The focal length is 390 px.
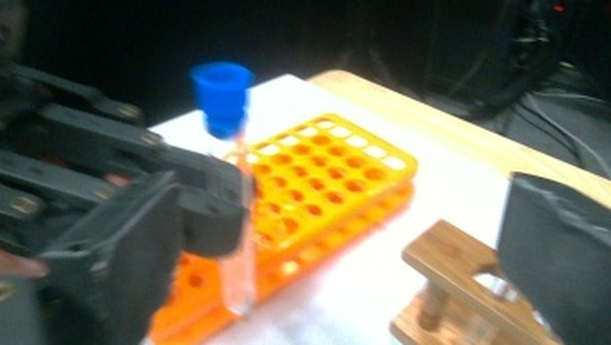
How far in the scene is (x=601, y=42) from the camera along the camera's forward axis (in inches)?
60.93

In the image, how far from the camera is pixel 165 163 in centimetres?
15.2

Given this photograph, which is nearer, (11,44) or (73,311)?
(73,311)

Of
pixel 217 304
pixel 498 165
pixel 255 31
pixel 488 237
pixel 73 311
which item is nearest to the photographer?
pixel 73 311

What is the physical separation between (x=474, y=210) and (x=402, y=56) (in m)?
1.298

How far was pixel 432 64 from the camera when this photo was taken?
153.5 cm

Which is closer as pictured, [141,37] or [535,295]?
[535,295]

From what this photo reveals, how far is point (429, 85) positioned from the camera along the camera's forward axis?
1599 mm

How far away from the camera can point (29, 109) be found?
0.487 ft

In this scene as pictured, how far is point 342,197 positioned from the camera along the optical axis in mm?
304

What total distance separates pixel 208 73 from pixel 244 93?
12mm

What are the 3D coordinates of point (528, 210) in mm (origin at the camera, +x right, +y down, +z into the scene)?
(47, 8, 82)

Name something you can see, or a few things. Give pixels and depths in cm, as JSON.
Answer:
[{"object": "orange rack", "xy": [315, 179], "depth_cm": 32.1}, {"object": "tube", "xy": [239, 280], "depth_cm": 15.5}]

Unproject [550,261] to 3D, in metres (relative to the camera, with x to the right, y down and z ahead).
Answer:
(0.048, 0.017, 0.077)

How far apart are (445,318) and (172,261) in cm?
21.7

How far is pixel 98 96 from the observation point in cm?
17.0

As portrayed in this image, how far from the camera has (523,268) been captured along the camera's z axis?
0.280ft

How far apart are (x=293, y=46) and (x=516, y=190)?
1475mm
